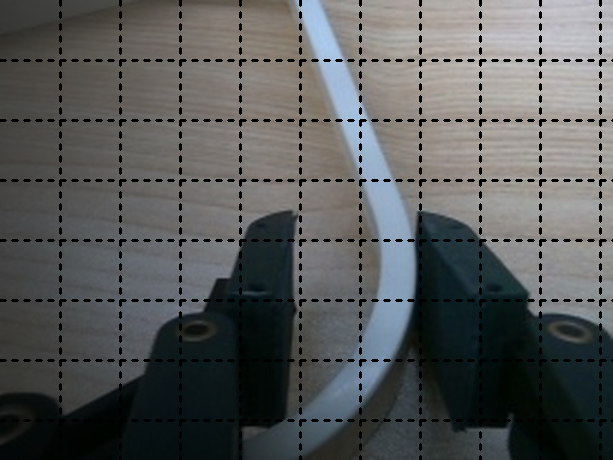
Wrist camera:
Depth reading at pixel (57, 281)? 130 millimetres
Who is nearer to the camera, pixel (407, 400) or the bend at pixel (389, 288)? the bend at pixel (389, 288)
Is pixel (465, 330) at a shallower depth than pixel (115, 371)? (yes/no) yes
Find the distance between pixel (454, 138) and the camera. 137 millimetres
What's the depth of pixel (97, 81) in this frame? 164 millimetres
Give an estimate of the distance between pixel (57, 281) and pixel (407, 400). 94 millimetres
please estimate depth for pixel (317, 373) 111 millimetres
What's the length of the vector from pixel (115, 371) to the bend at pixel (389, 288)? 73 millimetres
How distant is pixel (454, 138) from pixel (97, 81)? 118 millimetres
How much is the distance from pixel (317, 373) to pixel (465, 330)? 48 millimetres
